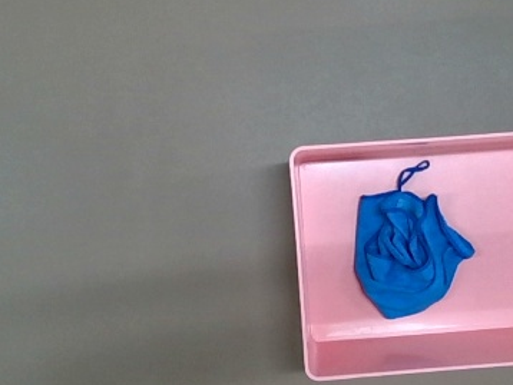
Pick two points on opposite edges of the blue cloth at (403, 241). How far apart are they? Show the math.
Physical size ≈ 14.1 cm
Edges: (379, 194), (436, 303)
Apparent size = √((436 − 379)² + (303 − 194)²) = 123 px
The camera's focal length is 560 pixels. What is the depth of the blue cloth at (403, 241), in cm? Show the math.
Distance from the camera = focal length × physical size ÷ apparent size = 560 × 14.1 ÷ 123 = 64.2 cm
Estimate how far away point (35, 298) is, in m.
0.665
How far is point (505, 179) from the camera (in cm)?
65.2
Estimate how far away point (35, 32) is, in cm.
64.0
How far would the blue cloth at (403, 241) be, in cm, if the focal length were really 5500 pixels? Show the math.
Distance from the camera = focal length × physical size ÷ apparent size = 5500 × 14.1 ÷ 123 = 630.5 cm
